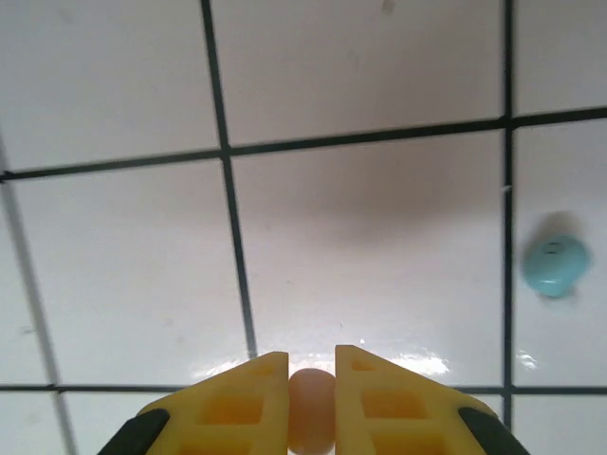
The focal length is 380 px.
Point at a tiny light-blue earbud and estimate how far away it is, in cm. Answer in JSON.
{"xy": [557, 261], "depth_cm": 11.9}
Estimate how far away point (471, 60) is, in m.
0.122
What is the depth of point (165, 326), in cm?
16.0
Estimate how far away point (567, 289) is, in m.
0.132
